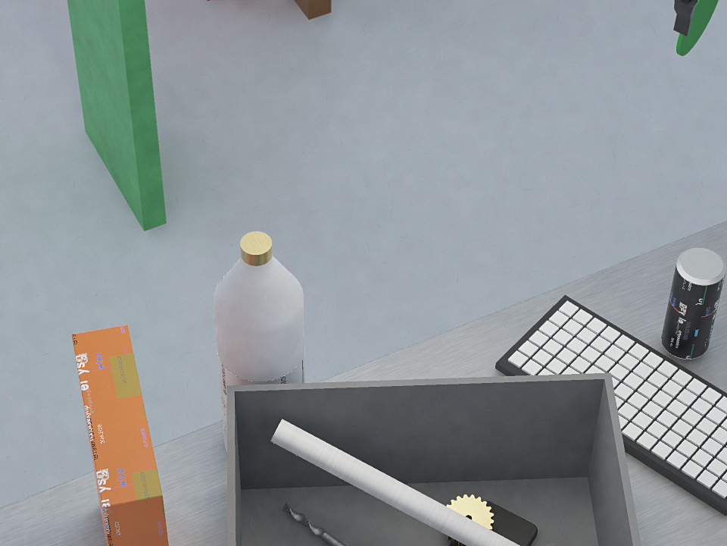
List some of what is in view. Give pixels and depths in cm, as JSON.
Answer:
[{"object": "can", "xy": [693, 302], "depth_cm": 202.5}, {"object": "keyboard", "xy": [647, 394], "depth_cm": 204.7}]

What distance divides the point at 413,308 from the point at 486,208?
26.5cm

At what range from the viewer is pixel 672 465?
78.29 inches

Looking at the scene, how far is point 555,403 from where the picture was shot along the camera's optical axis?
1.892m

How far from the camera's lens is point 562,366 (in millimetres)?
2071

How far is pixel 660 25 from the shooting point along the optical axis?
11.927 feet

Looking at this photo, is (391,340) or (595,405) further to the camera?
(391,340)

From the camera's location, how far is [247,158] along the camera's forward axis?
338.5 centimetres

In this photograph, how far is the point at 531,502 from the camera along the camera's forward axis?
1.969m

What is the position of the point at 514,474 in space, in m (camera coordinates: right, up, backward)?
(0.158, -0.211, -1.980)

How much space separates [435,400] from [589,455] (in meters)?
0.195

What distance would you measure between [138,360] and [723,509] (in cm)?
134.6

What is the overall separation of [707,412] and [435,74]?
63.25 inches

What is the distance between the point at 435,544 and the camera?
1.934 metres

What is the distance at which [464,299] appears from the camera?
3.171 m

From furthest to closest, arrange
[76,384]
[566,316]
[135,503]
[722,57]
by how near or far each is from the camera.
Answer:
[722,57] > [76,384] > [566,316] > [135,503]

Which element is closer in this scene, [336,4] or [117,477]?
[117,477]

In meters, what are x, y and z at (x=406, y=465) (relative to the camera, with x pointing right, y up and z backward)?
(0.044, -0.200, -1.959)
